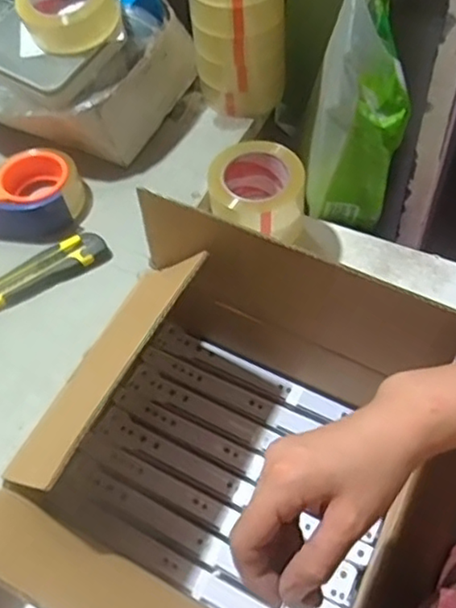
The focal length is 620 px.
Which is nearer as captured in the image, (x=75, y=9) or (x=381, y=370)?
(x=381, y=370)

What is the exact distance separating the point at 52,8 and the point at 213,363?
18.98 inches

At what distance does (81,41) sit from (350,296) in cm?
47.2

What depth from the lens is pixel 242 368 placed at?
2.263 ft

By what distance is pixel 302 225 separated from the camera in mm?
807

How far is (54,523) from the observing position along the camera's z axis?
1.667 feet

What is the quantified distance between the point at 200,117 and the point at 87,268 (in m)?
0.27

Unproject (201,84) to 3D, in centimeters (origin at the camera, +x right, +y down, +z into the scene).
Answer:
(-3.6, -29.4, 82.4)

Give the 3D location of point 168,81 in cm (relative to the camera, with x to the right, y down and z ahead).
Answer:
(-7.6, -28.3, 78.8)

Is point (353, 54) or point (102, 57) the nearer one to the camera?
point (353, 54)

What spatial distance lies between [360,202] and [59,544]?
0.56 metres

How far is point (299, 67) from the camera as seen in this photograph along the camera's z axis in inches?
33.60

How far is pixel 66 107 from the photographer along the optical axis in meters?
0.74

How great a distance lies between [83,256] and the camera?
0.69 meters

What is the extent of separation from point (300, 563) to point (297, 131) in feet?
2.49

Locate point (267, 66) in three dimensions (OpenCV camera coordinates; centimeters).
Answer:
(5.2, -30.8, 79.6)

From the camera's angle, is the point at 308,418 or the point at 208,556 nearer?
the point at 208,556

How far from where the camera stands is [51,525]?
0.50 metres

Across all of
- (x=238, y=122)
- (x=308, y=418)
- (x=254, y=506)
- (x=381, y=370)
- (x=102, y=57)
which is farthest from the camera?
(x=238, y=122)

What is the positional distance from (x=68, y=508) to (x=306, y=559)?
32.4 centimetres

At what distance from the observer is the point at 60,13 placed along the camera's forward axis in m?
0.77

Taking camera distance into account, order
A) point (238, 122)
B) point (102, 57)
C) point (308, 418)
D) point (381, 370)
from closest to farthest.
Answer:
point (381, 370)
point (308, 418)
point (102, 57)
point (238, 122)

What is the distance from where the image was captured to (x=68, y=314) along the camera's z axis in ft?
2.21
